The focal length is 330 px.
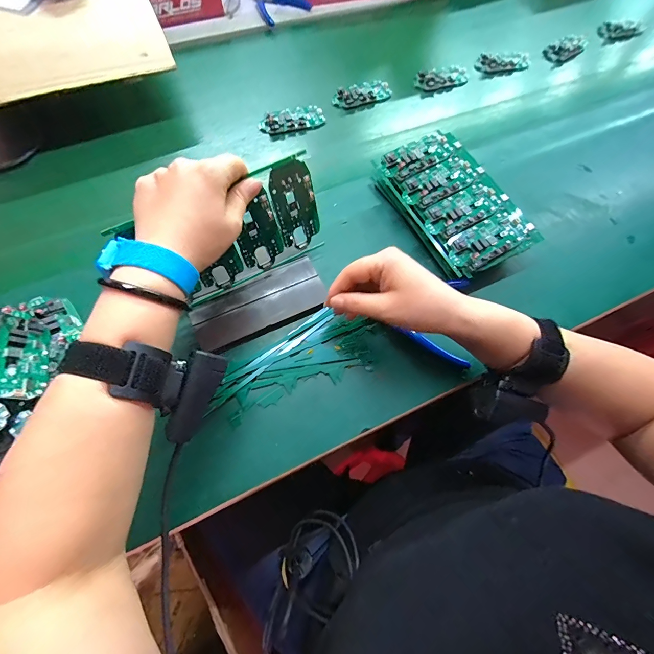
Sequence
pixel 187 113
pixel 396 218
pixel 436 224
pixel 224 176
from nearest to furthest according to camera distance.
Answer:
pixel 224 176 < pixel 436 224 < pixel 396 218 < pixel 187 113

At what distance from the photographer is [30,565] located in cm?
15.9

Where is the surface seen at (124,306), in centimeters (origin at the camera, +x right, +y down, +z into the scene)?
(-13.2, -1.3, 21.5)

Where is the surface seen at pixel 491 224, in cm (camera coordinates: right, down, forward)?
(19.5, -12.2, 39.2)

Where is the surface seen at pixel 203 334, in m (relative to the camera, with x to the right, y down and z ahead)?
(-0.132, 0.008, 0.351)

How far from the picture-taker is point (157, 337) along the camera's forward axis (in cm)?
22.4

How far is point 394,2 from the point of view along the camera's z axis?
0.594 m

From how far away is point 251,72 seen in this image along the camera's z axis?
554 millimetres

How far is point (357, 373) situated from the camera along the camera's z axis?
0.352 meters

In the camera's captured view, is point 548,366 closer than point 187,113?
Yes

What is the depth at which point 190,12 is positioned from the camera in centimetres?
55.7

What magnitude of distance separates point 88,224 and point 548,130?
26.86 inches

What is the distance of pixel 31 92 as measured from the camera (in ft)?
1.281

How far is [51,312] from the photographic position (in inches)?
13.43

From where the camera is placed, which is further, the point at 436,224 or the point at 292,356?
the point at 436,224

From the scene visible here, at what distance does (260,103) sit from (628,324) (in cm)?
104.4

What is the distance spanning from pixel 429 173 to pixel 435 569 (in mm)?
428

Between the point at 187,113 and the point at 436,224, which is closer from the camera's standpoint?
the point at 436,224

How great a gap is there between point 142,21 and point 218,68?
14.6 centimetres

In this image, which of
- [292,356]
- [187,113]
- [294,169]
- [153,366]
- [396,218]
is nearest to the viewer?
[153,366]

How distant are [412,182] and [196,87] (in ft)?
1.315

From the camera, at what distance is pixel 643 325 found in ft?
2.842

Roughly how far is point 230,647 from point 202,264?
0.511 metres
